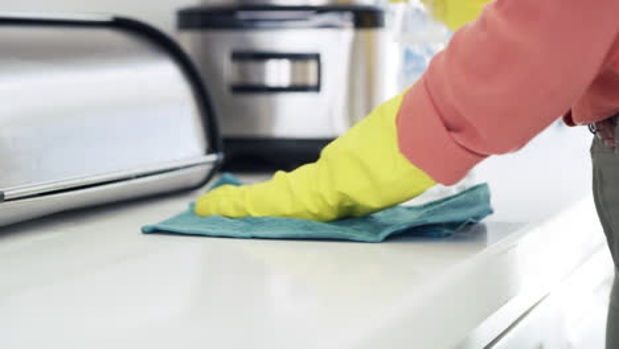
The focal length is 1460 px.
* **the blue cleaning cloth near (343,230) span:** 0.35 metres
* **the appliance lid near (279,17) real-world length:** 0.27 metres
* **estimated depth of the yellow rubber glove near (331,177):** 1.44 metres
